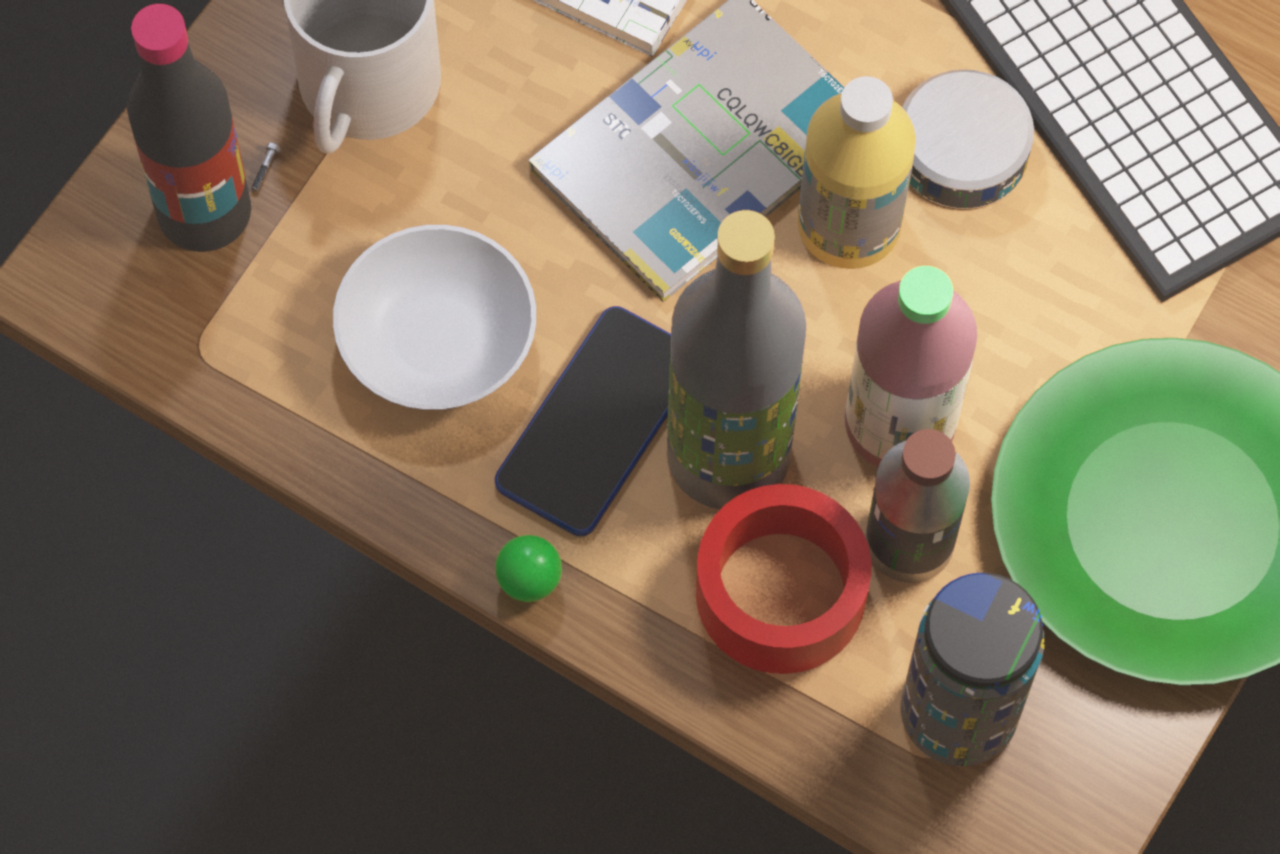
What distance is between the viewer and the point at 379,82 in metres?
2.086

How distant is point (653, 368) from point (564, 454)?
0.259ft

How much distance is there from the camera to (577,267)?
2.118m

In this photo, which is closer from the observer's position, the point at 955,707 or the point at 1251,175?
the point at 955,707

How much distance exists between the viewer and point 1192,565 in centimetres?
203.9

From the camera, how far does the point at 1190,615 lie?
6.648 ft

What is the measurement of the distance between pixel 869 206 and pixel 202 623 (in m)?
1.129

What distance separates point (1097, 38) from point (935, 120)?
0.131 m

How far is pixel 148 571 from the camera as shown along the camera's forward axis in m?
3.009

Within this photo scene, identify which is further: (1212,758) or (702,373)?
(1212,758)

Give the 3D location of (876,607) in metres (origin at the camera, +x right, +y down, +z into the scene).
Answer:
(0.142, 0.108, 2.031)

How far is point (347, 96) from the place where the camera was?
6.892ft

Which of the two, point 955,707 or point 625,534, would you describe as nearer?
point 955,707

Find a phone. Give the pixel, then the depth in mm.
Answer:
(592, 424), 2068 mm

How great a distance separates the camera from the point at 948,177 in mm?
2105

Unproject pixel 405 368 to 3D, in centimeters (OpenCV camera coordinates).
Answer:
(-14.5, -3.6, 208.6)

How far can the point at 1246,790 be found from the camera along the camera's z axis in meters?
2.937

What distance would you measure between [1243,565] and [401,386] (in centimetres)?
52.2
